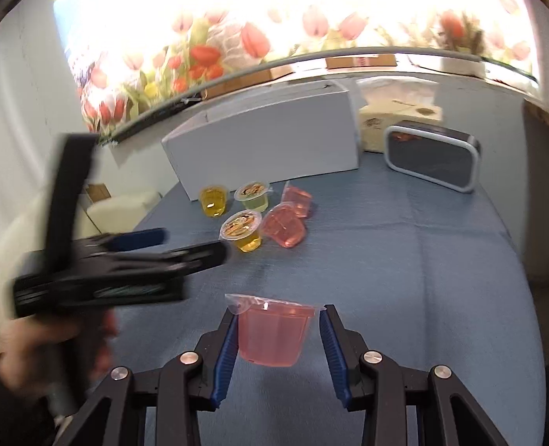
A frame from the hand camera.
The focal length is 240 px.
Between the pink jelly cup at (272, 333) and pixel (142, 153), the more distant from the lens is pixel (142, 153).
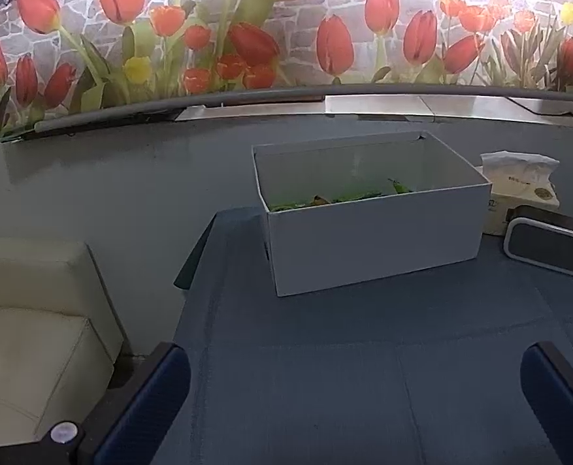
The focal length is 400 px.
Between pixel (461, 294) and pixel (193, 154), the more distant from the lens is pixel (193, 154).
